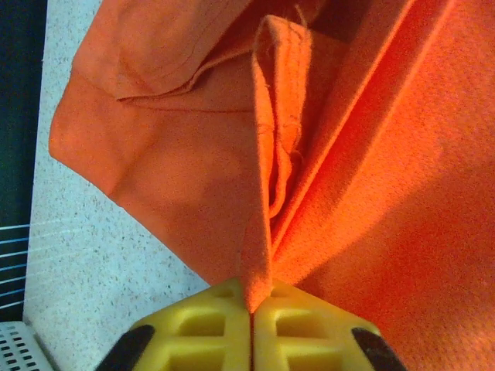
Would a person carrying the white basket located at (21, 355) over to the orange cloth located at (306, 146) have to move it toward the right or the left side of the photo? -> right
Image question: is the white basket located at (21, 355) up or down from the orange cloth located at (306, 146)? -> down
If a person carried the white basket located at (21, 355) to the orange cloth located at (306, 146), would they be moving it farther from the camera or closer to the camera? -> closer
